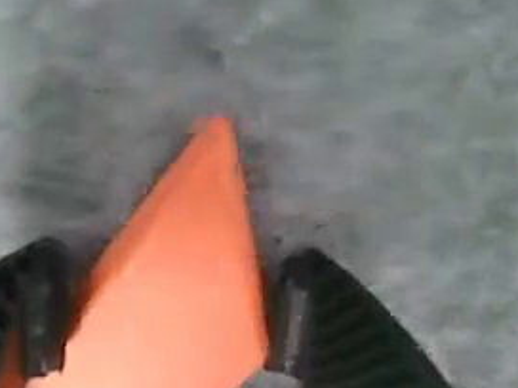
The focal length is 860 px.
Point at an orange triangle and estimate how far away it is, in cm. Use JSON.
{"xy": [168, 333], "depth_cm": 11.4}
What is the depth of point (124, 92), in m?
0.102
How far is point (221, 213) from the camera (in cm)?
10.5
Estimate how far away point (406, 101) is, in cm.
10.1
